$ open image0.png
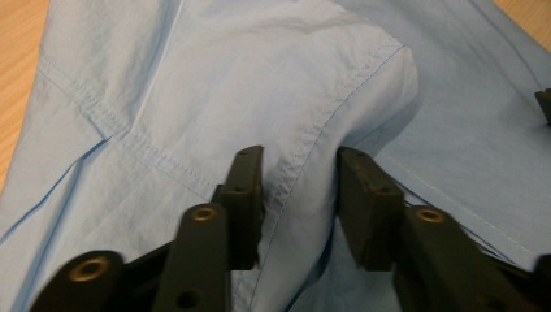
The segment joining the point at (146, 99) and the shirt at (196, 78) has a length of 25 millimeters.
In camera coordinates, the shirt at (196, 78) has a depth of 129 millimeters.
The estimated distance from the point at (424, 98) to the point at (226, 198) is 103 millimeters.
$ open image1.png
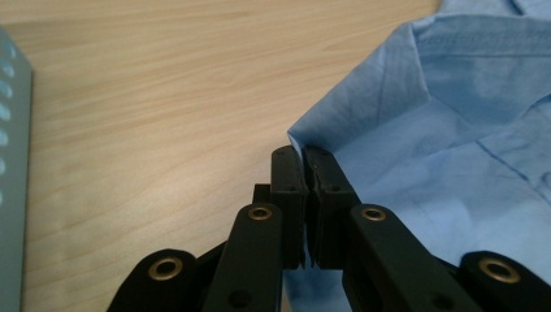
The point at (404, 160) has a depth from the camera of 149 millimeters.
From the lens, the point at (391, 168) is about 148 millimeters away.
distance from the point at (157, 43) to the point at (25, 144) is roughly 100 millimeters
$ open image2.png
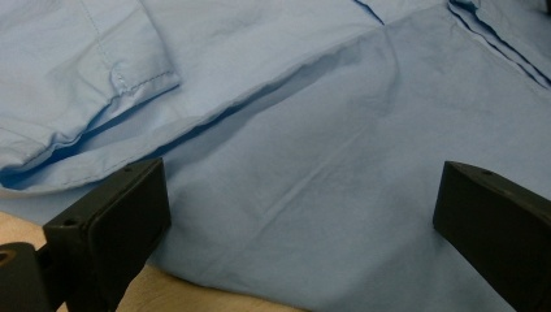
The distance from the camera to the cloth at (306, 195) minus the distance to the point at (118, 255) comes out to 86 millimeters.
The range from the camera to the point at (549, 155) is 182 millimeters.
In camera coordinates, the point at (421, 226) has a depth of 153 millimeters.
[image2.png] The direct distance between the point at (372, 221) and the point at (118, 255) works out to 125 millimeters.
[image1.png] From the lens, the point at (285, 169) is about 93 millimeters away.
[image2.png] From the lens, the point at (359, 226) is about 155 millimeters away.
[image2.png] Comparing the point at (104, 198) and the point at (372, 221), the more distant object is the point at (372, 221).
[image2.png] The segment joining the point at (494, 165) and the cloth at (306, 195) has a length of 124 millimeters.
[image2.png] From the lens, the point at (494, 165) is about 178 millimeters away.
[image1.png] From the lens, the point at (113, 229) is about 128 millimeters away.
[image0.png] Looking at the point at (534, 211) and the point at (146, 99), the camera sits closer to the point at (534, 211).
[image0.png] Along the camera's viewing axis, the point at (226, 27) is 142 millimeters out.
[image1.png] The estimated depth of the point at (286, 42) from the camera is 202 millimeters.
